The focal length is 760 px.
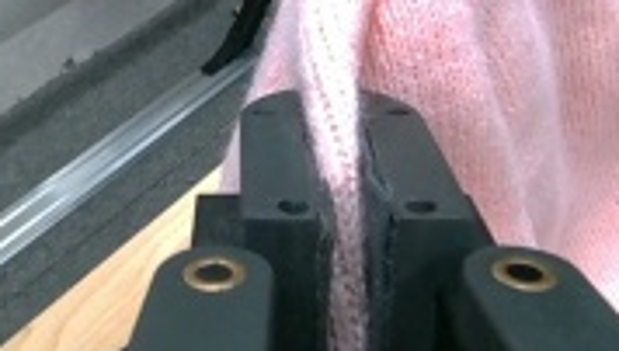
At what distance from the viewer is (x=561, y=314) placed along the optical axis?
0.069m

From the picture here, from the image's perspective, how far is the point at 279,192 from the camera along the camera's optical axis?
0.281ft

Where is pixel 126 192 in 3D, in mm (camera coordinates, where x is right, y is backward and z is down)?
(-317, -1287, 29)

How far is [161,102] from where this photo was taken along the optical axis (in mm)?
1420

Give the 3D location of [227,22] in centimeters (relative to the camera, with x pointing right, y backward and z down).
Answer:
(-17.7, -159.1, -33.0)

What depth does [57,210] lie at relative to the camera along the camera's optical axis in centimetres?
125.4

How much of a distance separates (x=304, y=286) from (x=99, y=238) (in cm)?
119.9

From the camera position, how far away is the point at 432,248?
8.2cm

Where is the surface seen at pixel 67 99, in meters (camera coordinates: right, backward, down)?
(-0.475, -1.436, -0.150)

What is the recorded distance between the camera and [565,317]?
0.068m

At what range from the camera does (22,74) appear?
1.493 m

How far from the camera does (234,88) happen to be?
1.448 metres

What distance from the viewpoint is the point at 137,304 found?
17.33 inches
